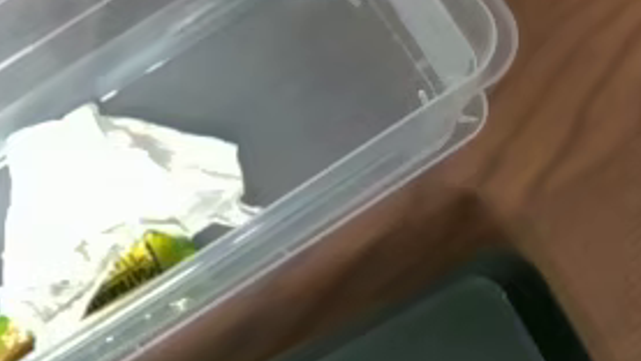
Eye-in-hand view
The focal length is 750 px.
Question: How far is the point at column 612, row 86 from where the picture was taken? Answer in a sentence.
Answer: The camera sees the point at column 612, row 86 at a depth of 14.7in.

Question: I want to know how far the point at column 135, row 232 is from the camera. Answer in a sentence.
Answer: Measured from the camera, the point at column 135, row 232 is 13.7in away.

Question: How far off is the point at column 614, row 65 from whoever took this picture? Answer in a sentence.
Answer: The depth at the point at column 614, row 65 is 14.8in.

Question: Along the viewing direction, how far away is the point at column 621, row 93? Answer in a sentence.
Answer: The range from the camera to the point at column 621, row 93 is 14.6in.

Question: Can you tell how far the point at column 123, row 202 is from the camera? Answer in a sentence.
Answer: The point at column 123, row 202 appears at a camera distance of 13.8in.

